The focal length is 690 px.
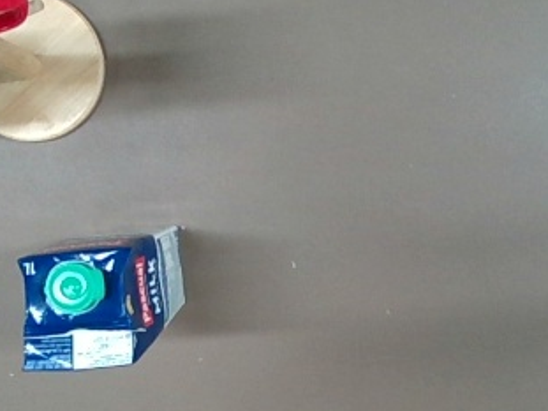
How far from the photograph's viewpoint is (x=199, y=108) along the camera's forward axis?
599 mm

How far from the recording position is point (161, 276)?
498 millimetres

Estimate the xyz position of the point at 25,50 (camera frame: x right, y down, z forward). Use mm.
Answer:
(-211, -131, 587)

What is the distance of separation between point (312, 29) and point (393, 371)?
1.015ft

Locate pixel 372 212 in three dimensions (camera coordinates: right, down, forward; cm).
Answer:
(8.6, 0.7, 60.3)

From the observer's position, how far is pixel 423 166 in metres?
0.602

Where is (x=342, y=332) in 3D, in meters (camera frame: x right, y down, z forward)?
(0.061, 0.114, 0.608)

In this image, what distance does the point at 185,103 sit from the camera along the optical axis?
1.965 feet

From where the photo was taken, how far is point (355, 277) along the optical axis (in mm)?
606

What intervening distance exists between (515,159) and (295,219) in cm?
19.9

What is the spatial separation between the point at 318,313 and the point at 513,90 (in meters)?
0.257

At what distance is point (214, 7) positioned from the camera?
595 mm

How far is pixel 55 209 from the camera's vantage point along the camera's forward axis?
0.602 metres

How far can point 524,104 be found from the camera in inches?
23.64

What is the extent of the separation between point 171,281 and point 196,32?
216mm

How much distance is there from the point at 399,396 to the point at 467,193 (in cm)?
19.2

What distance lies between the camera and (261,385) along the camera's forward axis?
610 mm

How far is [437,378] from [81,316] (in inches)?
13.61
